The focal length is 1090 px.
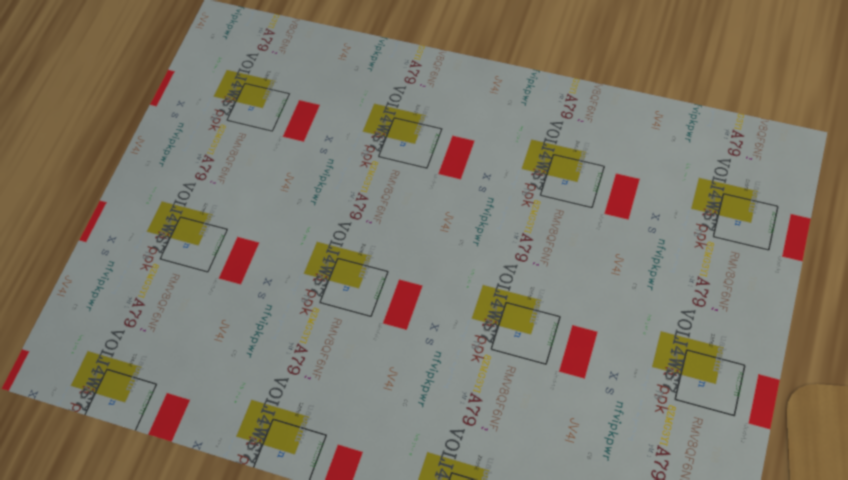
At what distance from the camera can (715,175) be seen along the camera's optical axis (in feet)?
1.532

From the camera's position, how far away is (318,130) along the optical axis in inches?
19.45

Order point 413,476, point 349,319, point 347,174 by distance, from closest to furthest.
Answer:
point 413,476 < point 349,319 < point 347,174

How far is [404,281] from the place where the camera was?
45.5cm

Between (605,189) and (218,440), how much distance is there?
19.1 cm

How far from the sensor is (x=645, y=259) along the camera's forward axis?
451 mm

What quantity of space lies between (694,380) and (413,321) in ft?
0.372

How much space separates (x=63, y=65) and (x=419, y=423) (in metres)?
0.250

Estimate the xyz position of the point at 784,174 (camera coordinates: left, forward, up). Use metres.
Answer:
(-0.153, 0.465, 0.028)

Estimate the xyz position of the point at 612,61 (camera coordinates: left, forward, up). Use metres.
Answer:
(-0.086, 0.499, 0.081)

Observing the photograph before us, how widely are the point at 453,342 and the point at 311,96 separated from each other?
14.0cm

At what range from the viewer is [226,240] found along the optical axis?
47.1 cm

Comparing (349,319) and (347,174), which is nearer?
(349,319)

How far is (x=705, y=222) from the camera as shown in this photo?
0.457 meters

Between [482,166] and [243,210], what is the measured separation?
0.106 meters

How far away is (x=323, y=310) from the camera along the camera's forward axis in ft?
1.482

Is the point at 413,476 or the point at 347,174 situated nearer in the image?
the point at 413,476

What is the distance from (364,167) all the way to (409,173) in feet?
0.067

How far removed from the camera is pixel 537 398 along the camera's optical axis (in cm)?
42.7

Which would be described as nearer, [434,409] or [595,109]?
[434,409]

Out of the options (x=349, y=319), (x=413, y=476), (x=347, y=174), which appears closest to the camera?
(x=413, y=476)

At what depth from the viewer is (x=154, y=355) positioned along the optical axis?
448 millimetres

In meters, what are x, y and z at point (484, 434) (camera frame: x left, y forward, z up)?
(-0.023, 0.422, -0.075)
